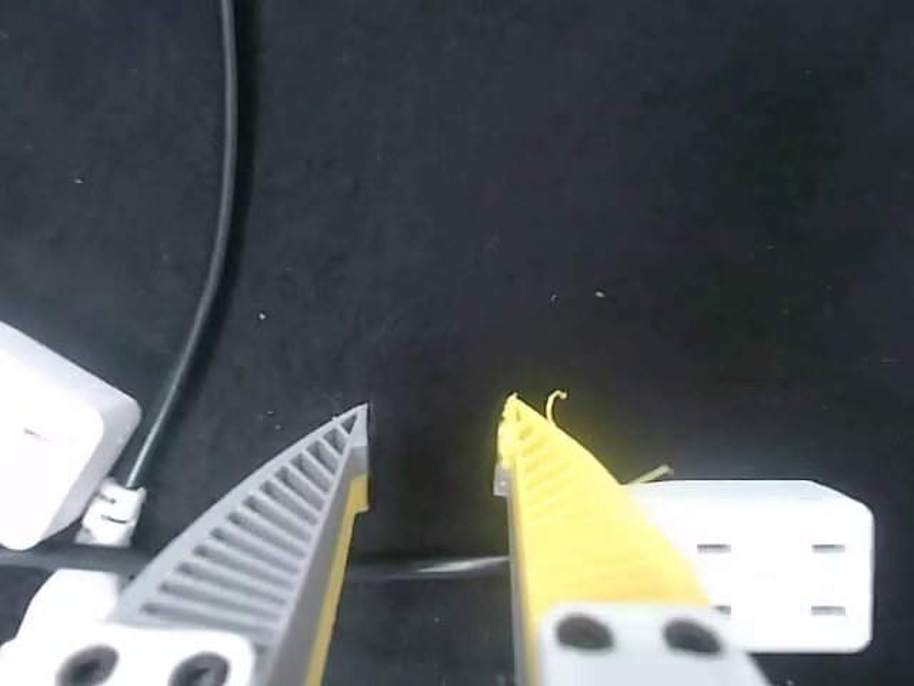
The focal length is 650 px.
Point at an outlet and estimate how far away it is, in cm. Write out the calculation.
Location: (757, 558)
Edge pixels: (754, 480), (754, 652)
Span in pixels = 652 − 480 = 172 px
Physical span ≈ 3.1 cm
Depth = focal length × physical span ÷ span in pixels = 650 × 3.1 ÷ 172 = 11.7 cm
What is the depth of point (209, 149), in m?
0.138
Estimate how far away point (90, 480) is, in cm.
12.4
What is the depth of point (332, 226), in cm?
13.9
